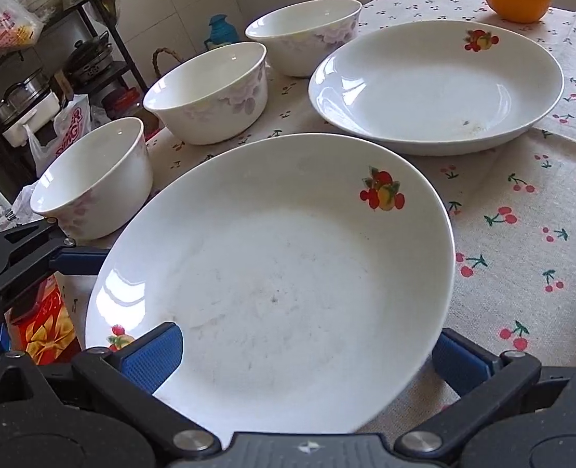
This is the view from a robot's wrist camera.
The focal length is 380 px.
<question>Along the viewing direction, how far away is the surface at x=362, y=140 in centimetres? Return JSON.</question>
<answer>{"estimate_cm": 20.1}</answer>
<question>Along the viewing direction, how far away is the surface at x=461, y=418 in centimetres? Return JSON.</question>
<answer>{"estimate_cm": 5.9}</answer>
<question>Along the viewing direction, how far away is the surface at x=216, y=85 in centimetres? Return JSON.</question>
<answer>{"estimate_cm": 33.5}</answer>
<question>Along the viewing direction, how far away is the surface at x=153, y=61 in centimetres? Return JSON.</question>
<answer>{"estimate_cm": 153.4}</answer>
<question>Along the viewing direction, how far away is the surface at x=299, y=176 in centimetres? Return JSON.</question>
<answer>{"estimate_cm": 22.3}</answer>
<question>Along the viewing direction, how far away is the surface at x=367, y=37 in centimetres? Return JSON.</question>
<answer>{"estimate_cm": 29.5}</answer>
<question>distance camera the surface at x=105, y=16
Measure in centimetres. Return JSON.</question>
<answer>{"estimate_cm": 111.2}</answer>
